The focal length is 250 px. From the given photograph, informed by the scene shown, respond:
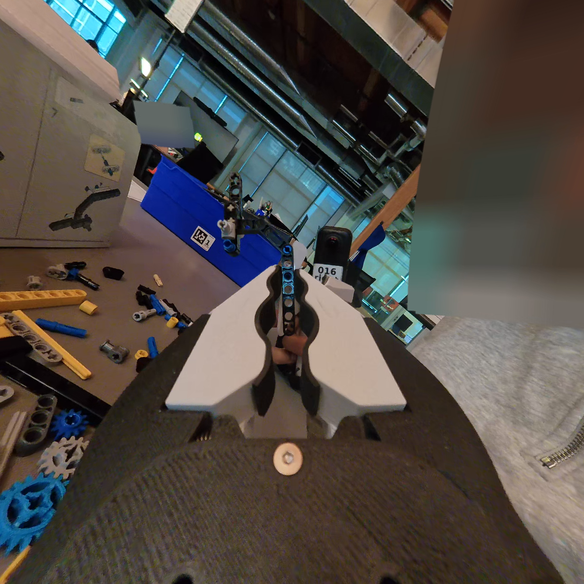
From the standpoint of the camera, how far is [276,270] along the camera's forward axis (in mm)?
125

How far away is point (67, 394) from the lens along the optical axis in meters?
0.117

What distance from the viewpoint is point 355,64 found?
312.6 centimetres

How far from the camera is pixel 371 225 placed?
284.3cm

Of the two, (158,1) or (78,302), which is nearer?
(78,302)

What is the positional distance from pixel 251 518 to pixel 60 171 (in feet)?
0.838

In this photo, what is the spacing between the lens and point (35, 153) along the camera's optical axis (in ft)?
0.541

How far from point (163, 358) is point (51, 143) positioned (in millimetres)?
203

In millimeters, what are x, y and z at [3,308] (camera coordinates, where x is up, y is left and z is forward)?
(-9, 158, 134)

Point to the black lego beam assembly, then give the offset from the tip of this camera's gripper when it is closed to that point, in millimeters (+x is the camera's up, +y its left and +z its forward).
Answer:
(288, 297), offset (-17, 2, -19)

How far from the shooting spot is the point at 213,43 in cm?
410.1

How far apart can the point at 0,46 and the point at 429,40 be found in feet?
10.189

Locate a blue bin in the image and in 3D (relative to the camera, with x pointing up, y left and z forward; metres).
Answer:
(189,217), at (0.138, 0.190, 0.457)

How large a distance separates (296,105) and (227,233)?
536.0cm

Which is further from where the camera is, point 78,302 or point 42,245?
point 42,245

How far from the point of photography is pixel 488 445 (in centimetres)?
20.6

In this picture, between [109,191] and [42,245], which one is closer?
[42,245]

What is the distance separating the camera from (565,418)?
0.185m

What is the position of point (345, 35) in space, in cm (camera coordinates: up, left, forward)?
(238.9, -50.0, 228.4)
